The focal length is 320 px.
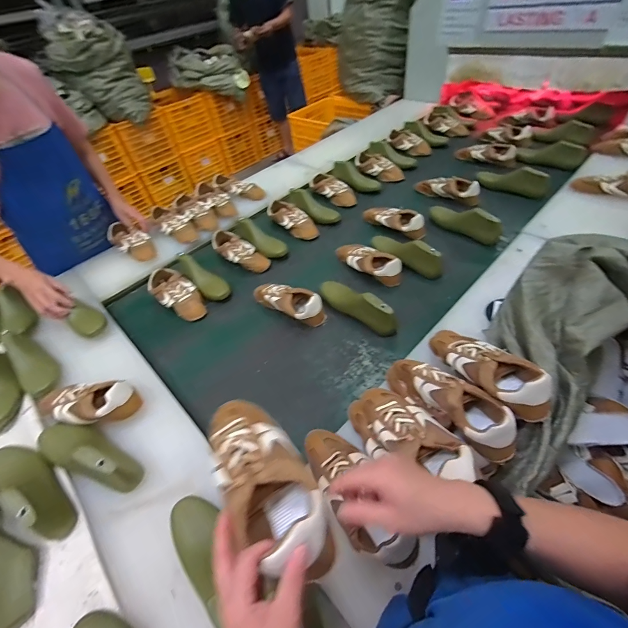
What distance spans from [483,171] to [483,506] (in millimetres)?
1385

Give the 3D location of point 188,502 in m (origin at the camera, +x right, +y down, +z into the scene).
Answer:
(-0.216, 0.323, 0.553)

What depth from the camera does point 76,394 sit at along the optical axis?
695 millimetres

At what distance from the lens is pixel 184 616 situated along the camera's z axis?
478mm

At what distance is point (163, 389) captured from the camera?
29.48 inches

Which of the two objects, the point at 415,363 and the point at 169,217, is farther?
the point at 169,217

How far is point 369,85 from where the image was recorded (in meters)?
2.05

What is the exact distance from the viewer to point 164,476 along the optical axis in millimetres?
617

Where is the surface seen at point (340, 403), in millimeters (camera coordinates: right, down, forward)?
(58, 199, 718)

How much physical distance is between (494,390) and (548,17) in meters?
1.68

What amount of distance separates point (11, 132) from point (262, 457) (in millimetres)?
1121

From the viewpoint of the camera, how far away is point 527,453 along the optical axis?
553mm

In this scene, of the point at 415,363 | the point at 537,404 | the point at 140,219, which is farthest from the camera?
the point at 140,219

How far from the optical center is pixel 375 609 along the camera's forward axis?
446 millimetres

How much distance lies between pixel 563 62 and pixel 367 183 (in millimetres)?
1016

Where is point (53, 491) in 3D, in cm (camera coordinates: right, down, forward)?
(-47.8, 32.7, 59.2)

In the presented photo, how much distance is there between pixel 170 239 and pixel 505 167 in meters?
1.34

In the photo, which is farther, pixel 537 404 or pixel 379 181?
pixel 379 181

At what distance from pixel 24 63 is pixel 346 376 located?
47.97 inches

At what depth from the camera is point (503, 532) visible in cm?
29.7

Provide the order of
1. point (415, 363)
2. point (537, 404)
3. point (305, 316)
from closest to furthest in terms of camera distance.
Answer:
point (537, 404) → point (415, 363) → point (305, 316)

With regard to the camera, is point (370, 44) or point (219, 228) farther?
point (370, 44)

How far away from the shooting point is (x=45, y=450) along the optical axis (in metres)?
0.64
